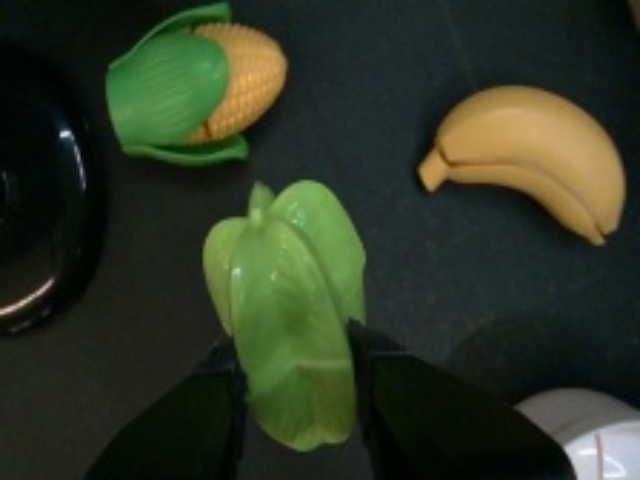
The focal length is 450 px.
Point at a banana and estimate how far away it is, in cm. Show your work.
Position in the image: (532, 155)
Opposite edges: (440, 125), (623, 184)
Apparent size = √((623 - 440)² + (184 - 125)²) = 192 px
Actual size ≈ 8.4 cm
Depth = focal length × actual size / apparent size = 450 × 8.4 / 192 = 19.7 cm
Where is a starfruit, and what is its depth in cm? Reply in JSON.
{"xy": [287, 304], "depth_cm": 12.3}
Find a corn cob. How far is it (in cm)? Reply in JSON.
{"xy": [198, 81], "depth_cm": 18.2}
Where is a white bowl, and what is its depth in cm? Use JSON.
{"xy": [595, 461], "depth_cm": 19.4}
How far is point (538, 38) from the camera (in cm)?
21.6
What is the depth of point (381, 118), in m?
0.22
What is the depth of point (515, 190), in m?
0.22
